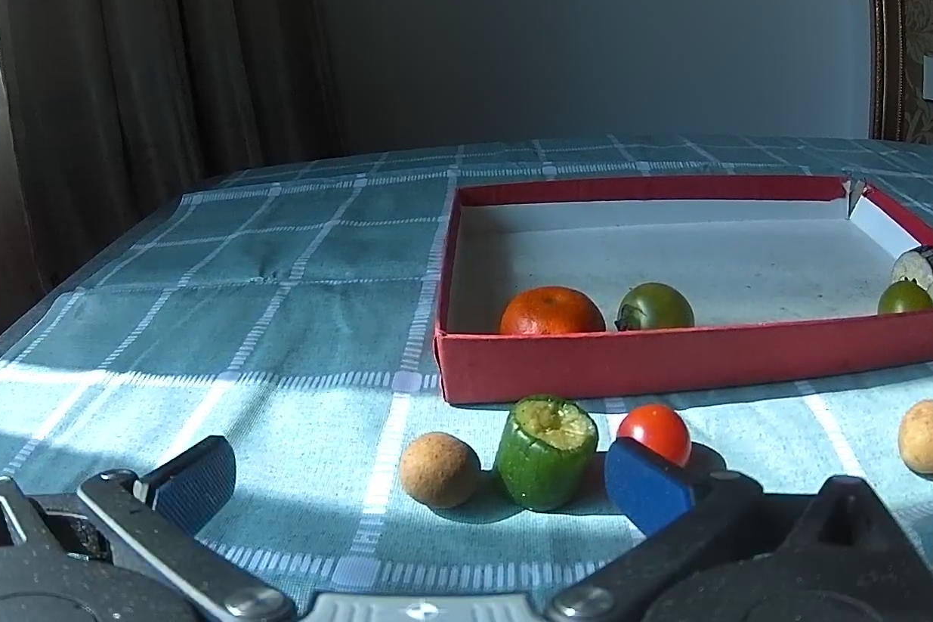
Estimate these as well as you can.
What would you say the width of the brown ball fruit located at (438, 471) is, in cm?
2.8 centimeters.
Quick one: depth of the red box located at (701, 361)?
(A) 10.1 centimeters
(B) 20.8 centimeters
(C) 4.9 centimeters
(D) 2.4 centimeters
(B) 20.8 centimeters
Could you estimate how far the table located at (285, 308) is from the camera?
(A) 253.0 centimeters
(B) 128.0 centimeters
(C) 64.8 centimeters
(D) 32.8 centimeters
(D) 32.8 centimeters
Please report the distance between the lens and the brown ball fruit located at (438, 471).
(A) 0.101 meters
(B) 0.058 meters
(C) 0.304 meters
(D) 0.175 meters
(D) 0.175 meters
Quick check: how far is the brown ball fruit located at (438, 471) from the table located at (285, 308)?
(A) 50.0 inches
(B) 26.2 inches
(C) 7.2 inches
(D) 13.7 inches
(C) 7.2 inches
